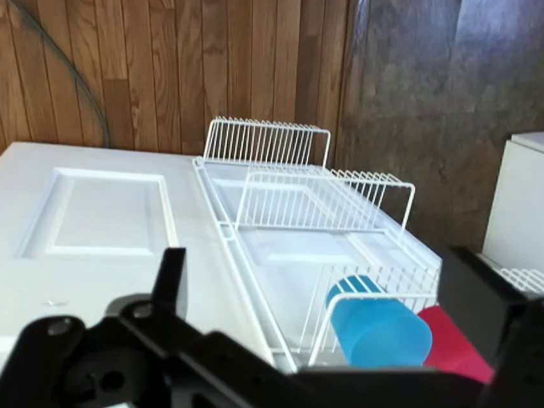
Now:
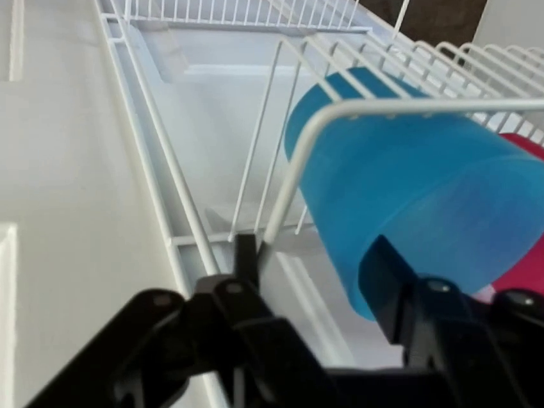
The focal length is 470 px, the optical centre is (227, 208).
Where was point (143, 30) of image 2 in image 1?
[241, 230]
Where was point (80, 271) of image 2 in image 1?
hidden
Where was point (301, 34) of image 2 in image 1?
[341, 232]
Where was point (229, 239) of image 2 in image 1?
[297, 351]
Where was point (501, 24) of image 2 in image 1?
[508, 212]
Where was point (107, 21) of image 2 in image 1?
[221, 226]
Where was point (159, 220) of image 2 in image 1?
[262, 340]
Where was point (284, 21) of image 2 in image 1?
[329, 225]
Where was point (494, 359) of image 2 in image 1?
on the gripper
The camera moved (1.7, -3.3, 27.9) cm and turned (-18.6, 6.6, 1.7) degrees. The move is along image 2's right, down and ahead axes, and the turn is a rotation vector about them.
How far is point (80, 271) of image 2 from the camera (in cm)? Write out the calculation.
In image 1: hidden, so can't triangulate
Estimated depth ≈ 22.6 cm
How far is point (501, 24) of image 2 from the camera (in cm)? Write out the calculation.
In image 1: (508, 212)
Lens distortion: small
With the camera's turn undone = (508, 212) rotated by (18.6, -6.6, -1.7) degrees = (449, 51)
Shift in x = 449 - 501 = -52 px
Pixels from centre = 449 - 227 = 222 px
Depth = (focal length · move right - pixels from centre · move ahead) / shift = (470 · 1.7 - 222 · 27.9) / (-52) = (799 - 6193.8) / (-52) = -5394.8 / (-52) = 103.7 cm
